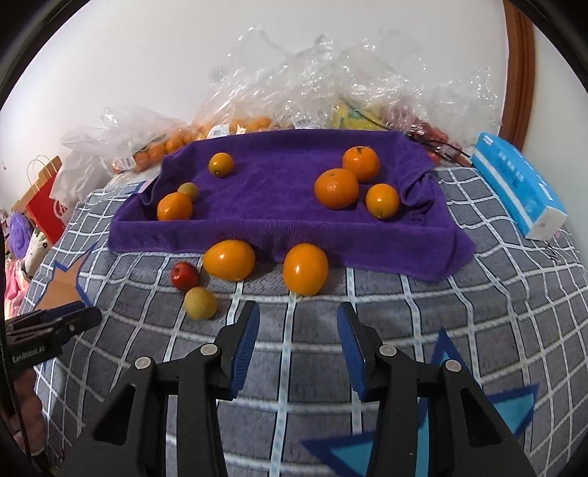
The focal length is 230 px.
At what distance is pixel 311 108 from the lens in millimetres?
316

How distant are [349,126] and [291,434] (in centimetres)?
36.8

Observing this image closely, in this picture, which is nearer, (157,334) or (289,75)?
(157,334)

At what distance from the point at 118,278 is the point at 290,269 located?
0.602 ft

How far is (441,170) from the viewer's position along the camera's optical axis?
252mm

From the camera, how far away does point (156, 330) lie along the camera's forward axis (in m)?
0.144

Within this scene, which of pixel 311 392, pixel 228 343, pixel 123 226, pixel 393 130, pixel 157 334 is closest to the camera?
pixel 228 343

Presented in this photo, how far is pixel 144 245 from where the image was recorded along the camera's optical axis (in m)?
0.197

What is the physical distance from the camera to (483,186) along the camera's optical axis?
213 millimetres

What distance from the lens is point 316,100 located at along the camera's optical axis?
1.025 ft

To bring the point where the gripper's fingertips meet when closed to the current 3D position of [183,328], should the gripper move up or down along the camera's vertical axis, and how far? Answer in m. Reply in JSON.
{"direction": "down", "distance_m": 0.022}

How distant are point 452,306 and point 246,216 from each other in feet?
0.647

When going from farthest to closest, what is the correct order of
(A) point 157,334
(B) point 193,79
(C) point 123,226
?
1. (B) point 193,79
2. (C) point 123,226
3. (A) point 157,334

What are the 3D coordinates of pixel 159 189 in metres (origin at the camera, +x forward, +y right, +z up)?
(0.238, -0.174, 0.076)

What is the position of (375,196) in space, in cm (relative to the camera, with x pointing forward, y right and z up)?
(18.8, 6.8, 4.7)

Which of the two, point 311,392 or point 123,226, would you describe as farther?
point 123,226

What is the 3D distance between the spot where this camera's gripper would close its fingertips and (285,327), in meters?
0.022

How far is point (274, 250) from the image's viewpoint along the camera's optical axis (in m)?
0.171

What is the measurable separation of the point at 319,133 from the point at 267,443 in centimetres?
33.8

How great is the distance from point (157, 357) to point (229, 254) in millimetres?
97

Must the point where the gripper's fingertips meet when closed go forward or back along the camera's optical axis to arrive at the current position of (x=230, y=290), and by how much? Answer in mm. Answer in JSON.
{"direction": "forward", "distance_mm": 39}

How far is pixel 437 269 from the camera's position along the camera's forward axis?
14.9 centimetres

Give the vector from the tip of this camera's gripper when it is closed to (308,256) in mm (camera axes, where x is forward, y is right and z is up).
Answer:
(19, 5, 32)

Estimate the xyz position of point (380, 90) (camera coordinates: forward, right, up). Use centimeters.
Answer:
(25.8, 12.1, 23.7)

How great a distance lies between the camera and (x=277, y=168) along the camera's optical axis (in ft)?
0.913

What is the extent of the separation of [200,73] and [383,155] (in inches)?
16.33

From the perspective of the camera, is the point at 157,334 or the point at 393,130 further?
the point at 393,130
